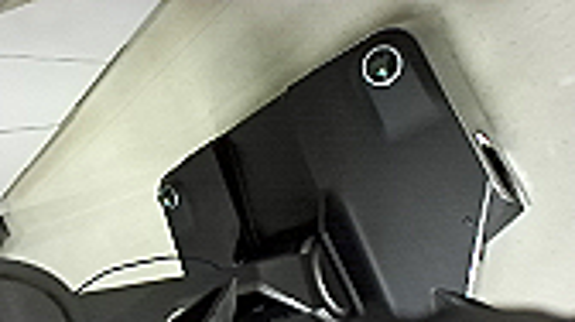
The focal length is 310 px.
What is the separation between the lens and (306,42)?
779 millimetres

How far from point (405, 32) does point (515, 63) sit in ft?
1.044

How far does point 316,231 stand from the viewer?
480mm

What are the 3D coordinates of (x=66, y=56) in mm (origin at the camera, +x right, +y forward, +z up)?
(-684, 960, 325)

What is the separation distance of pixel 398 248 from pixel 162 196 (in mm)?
526

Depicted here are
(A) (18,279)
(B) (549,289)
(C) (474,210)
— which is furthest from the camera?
(B) (549,289)

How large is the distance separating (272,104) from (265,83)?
27.7 centimetres

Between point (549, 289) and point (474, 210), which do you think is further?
point (549, 289)

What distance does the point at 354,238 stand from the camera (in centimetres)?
46.6

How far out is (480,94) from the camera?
610 mm

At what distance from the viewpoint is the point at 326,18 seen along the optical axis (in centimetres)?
74.3

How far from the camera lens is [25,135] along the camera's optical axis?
4.234 feet

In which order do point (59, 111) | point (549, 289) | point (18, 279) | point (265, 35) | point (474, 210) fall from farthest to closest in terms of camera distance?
point (59, 111) → point (265, 35) → point (549, 289) → point (474, 210) → point (18, 279)

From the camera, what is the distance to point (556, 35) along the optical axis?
541 mm

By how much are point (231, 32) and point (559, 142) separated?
80.2 centimetres

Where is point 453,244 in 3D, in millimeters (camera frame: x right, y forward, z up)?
(217, 401, -109)

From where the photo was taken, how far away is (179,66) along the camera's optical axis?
1000 millimetres

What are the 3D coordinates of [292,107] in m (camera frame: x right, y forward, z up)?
(0.010, 0.511, 0.088)

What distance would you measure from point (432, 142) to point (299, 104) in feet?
0.681

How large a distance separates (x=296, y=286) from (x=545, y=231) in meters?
0.516

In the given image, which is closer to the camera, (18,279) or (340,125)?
(18,279)

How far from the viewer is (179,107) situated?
3.403 feet

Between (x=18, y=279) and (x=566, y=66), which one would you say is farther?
(x=566, y=66)
